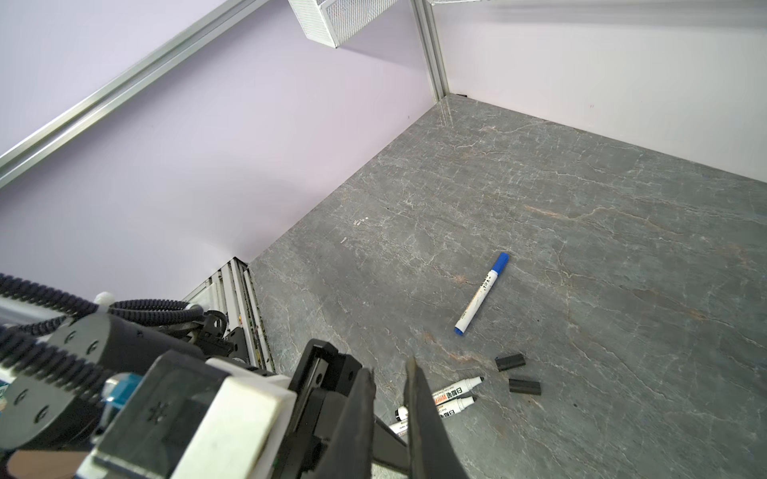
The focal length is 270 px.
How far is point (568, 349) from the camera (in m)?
0.33
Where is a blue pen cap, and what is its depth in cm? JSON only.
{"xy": [501, 260], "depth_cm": 41.8}
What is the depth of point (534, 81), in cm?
54.1
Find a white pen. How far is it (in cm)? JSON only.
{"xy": [467, 316], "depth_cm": 38.9}
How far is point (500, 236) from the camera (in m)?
0.45
